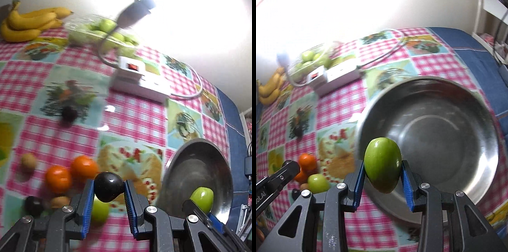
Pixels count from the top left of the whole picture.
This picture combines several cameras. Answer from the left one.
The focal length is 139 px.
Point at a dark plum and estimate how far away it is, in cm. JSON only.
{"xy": [108, 187], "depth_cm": 10.9}
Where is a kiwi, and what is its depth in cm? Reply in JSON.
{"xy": [28, 162], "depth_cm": 15.6}
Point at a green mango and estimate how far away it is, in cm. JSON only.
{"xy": [99, 210], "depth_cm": 14.8}
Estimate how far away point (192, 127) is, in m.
0.266
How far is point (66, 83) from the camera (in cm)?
22.4
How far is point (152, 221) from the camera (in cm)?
6.9
